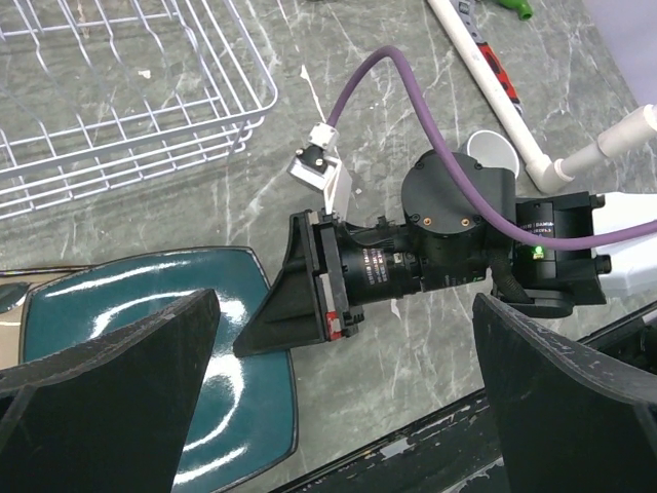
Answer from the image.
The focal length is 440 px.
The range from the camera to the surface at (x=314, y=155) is 36 centimetres.
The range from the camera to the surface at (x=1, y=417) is 6 centimetres.
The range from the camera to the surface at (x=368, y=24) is 60 centimetres.
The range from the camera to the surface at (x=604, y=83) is 73 centimetres.
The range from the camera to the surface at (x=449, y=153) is 25 centimetres.
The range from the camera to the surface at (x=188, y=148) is 47 centimetres.
